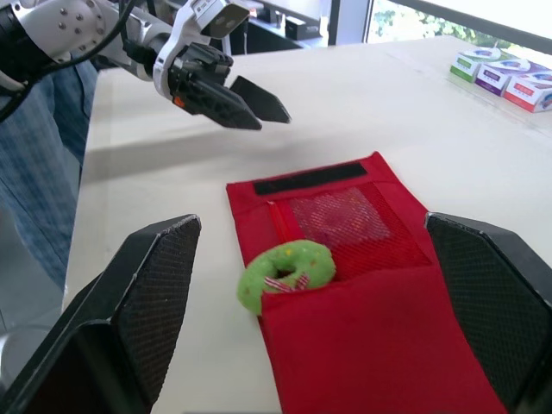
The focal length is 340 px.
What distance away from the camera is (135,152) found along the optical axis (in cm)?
41.0

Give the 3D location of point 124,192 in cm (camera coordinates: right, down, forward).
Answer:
(-16.3, -1.5, 35.6)

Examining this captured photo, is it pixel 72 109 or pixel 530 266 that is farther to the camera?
pixel 72 109

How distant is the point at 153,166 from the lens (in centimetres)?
38.8

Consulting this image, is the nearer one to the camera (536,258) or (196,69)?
(536,258)

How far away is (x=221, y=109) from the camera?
30.5cm

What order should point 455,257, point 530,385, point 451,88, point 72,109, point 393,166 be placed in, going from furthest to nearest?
point 72,109
point 451,88
point 393,166
point 455,257
point 530,385

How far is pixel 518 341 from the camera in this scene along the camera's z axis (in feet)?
0.21

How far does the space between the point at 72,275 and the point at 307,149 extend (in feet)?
0.90

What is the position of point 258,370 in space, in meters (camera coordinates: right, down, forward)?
(-0.013, 0.105, 0.215)

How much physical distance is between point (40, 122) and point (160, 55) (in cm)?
48.5

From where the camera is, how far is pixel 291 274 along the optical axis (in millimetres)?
254

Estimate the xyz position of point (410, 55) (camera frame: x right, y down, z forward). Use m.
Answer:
(0.261, -0.297, 0.656)

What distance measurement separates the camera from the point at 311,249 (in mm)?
258

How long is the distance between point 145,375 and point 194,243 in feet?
0.13

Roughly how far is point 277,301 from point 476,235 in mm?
165

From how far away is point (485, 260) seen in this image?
73 millimetres

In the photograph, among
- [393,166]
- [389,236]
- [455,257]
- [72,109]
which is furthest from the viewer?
[72,109]

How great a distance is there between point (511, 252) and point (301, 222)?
0.24 meters

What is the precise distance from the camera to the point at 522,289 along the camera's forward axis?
6.1cm

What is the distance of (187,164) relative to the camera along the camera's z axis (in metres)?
0.39

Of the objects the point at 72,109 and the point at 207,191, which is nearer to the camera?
the point at 207,191

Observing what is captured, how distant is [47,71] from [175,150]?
14.6 cm
